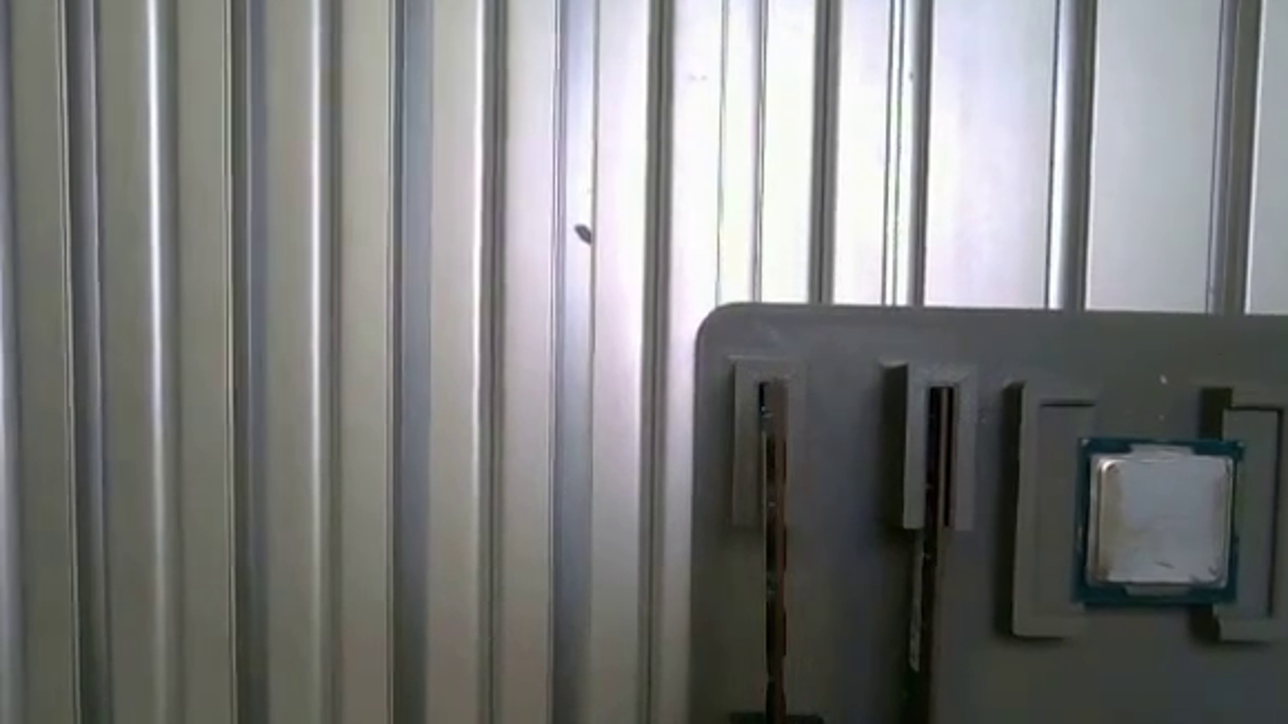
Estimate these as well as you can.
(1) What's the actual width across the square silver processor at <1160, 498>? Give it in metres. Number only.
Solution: 0.032
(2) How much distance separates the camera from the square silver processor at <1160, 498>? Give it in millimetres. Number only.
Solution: 195
